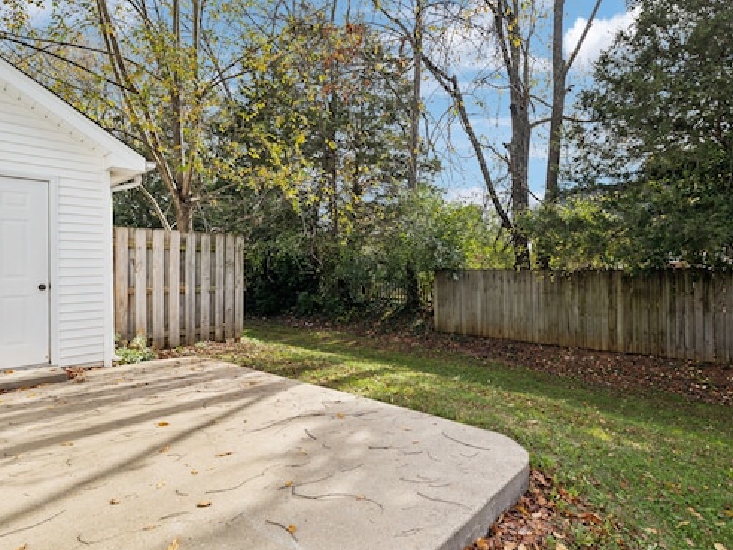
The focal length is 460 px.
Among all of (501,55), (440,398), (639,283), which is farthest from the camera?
(501,55)

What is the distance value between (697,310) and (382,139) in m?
8.82

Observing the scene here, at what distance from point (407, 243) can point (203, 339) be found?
178 inches

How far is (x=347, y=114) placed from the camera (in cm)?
1243

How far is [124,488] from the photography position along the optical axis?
2530 millimetres

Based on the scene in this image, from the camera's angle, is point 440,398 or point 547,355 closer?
point 440,398

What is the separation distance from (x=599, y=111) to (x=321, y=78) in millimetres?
4597

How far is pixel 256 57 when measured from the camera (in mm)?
7769

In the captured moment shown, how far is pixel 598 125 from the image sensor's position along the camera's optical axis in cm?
762

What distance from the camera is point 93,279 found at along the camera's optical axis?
5.59 m

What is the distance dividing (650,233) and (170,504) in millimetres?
6539

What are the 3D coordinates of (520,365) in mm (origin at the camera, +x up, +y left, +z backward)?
(-1471, -2505, -7355)

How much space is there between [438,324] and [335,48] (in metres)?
5.63

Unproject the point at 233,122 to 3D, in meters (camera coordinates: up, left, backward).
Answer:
(2.98, 2.59, -9.14)

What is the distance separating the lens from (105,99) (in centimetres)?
743

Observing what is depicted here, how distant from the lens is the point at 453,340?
911 cm

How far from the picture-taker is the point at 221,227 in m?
12.9

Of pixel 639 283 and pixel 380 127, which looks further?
pixel 380 127

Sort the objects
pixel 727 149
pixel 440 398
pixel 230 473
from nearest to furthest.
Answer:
pixel 230 473
pixel 440 398
pixel 727 149

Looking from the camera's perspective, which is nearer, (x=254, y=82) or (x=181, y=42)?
(x=181, y=42)

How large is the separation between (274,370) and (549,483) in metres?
3.84

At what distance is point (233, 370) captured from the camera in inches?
209

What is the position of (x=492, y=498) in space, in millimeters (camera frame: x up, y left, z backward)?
(-1169, -662, -2391)
